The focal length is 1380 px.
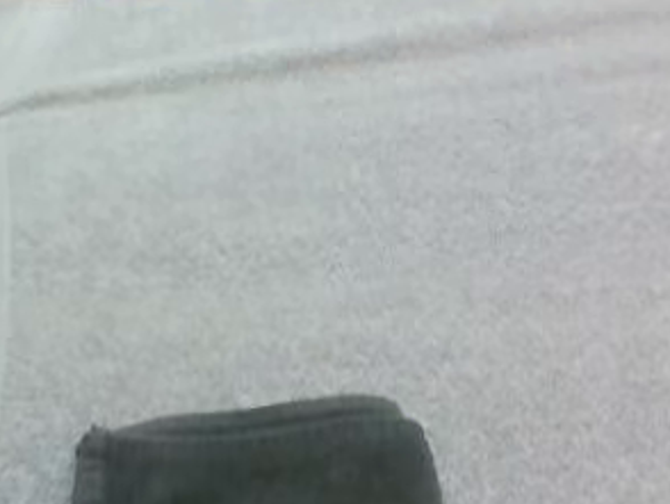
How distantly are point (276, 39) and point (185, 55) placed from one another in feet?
0.154

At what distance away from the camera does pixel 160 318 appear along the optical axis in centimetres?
59.8

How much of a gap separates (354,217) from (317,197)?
0.072 ft

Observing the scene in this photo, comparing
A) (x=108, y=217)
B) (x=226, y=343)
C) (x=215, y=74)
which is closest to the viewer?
(x=226, y=343)

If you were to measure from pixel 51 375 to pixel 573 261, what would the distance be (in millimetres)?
226

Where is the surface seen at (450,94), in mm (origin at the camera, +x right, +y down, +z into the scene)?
(54, -74, 678)

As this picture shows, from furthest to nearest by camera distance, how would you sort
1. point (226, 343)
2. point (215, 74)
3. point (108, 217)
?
point (215, 74)
point (108, 217)
point (226, 343)

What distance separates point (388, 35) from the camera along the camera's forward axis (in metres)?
0.710

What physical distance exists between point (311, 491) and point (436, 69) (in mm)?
262

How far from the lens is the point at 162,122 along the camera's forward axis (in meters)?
0.684

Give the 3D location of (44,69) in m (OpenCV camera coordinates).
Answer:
(-0.150, -0.095, 0.719)

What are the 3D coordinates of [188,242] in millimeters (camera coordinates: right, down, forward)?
(-66, -4, 627)

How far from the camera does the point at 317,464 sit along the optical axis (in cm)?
50.9

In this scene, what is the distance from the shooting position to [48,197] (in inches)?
25.83

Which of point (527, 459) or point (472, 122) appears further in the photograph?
point (472, 122)

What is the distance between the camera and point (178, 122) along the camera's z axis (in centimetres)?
68.3

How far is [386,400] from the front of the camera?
53.2 centimetres

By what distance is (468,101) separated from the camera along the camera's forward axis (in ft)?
2.207

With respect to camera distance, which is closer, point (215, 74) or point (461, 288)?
point (461, 288)

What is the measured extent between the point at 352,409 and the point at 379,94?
208mm

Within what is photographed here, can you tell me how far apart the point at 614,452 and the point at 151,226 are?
23.2 cm

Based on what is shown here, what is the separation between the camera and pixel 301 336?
23.01 inches

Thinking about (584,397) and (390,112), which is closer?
(584,397)
